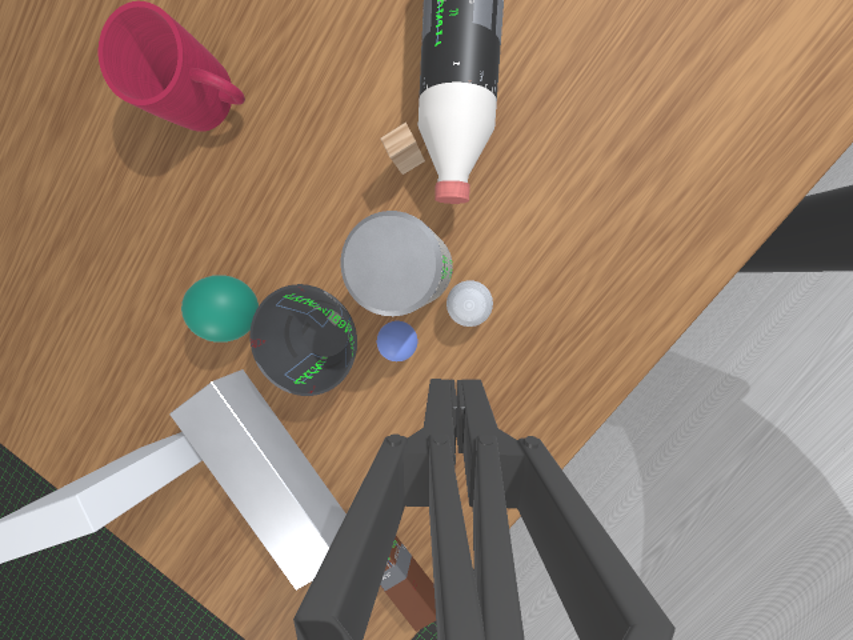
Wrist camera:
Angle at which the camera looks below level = 79 degrees
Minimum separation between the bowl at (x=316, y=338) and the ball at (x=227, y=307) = 1.7 centimetres
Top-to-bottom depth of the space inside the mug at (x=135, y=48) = 6.3 centimetres
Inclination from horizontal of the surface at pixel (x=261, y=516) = 0 degrees
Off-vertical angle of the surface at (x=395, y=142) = 89 degrees
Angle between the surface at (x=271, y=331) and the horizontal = 65 degrees
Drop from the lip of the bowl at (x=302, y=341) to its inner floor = 5.0 centimetres
